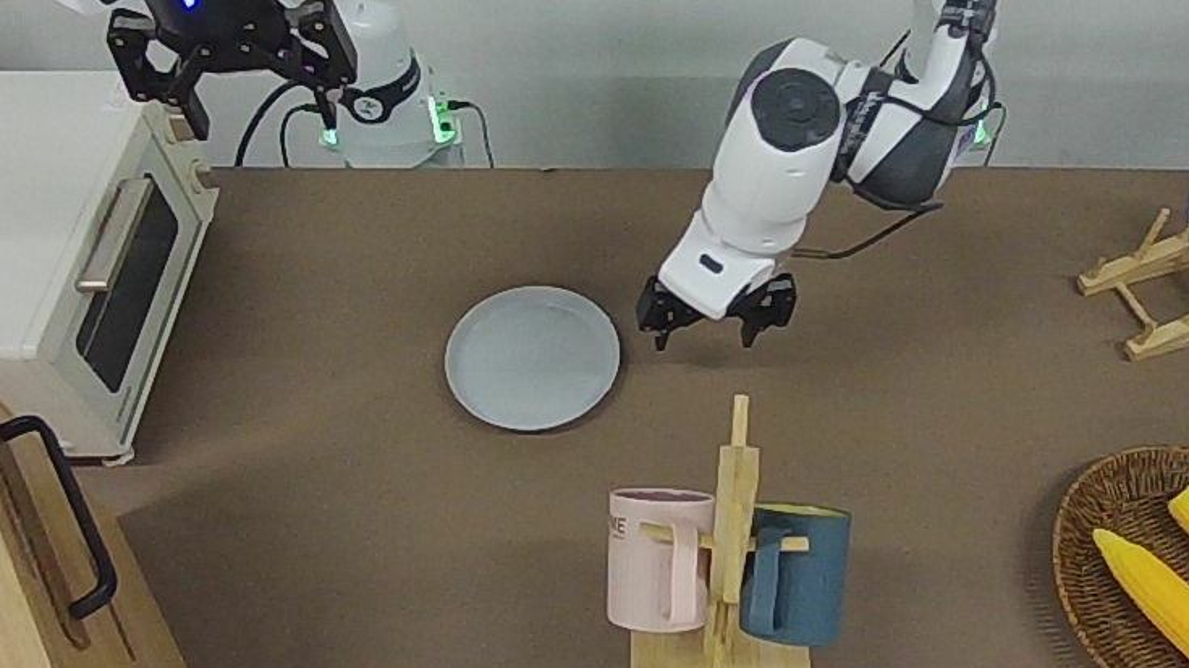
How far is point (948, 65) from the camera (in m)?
0.79
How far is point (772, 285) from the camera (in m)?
0.94
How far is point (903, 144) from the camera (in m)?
0.78
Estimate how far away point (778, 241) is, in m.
0.81
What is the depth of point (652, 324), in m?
0.95
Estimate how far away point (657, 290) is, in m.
0.92
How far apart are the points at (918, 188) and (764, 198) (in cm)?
13.6
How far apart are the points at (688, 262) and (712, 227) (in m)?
0.04
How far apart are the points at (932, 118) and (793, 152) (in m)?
0.14
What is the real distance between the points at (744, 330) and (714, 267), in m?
0.21
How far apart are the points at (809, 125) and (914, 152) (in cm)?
11.2
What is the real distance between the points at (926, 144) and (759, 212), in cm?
14.3
